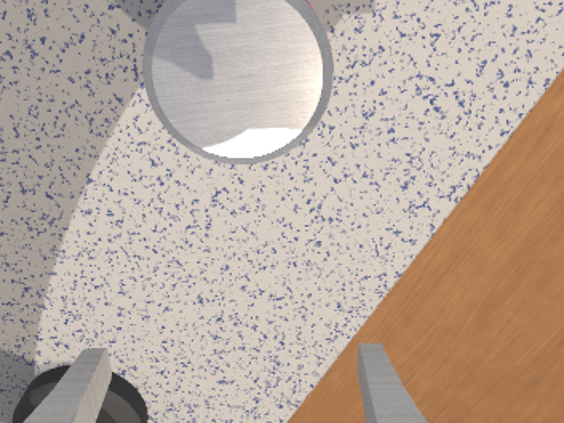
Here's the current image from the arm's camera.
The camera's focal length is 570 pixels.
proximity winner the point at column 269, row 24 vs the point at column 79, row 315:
point at column 269, row 24
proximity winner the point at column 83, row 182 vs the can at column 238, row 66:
can at column 238, row 66
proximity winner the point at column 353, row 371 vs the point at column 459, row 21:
point at column 459, row 21
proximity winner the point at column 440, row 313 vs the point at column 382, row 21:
point at column 382, row 21
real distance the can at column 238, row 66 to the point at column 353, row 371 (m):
1.353
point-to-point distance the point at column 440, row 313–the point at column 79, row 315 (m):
1.146
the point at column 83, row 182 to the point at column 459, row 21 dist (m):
0.230
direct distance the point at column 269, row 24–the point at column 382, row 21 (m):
0.136
